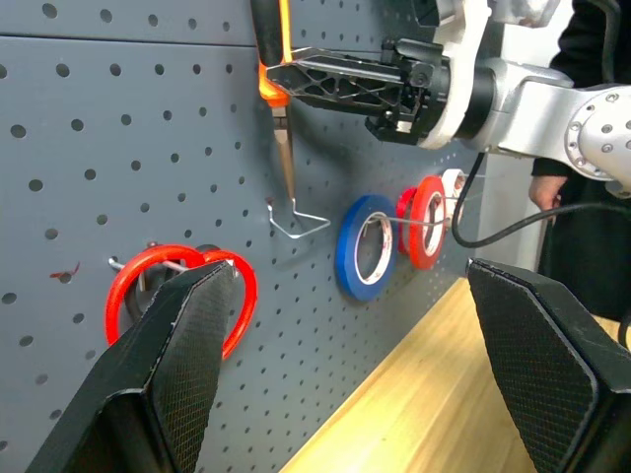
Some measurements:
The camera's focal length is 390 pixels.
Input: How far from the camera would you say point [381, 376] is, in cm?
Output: 47 centimeters
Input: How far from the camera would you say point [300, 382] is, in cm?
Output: 41 centimeters
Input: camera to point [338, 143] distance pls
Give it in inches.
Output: 14 inches
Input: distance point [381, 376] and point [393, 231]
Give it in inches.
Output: 7 inches
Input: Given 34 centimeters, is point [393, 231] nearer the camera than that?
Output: no
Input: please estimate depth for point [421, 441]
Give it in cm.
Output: 40 centimeters
